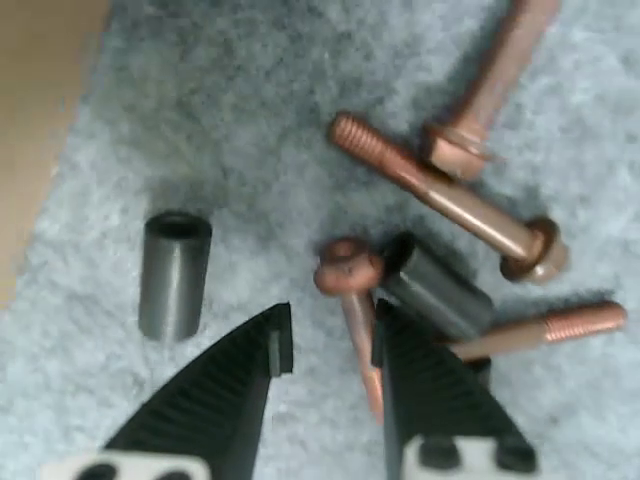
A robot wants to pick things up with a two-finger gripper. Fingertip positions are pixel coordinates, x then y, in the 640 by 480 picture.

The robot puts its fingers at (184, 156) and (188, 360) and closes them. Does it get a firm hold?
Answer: Yes

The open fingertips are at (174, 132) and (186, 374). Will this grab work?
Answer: Yes

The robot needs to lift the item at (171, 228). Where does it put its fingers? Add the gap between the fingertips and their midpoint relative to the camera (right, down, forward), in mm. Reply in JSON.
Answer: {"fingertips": [[108, 259], [247, 280]], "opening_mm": 41, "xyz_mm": [-42, 9, 135]}

